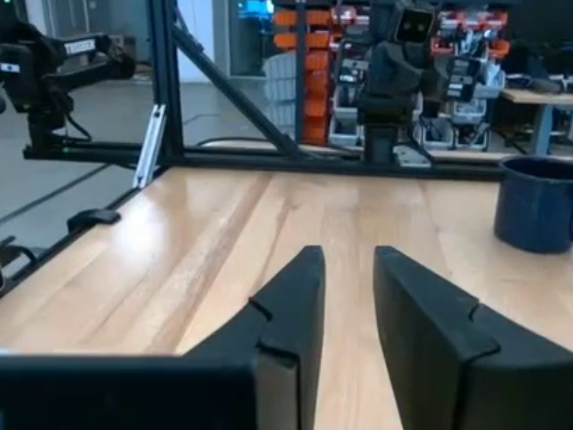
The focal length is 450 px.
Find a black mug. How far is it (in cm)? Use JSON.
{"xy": [544, 188], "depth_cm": 47.6}
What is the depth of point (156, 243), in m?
0.514
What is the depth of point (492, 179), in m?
0.730
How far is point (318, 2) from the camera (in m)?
2.607
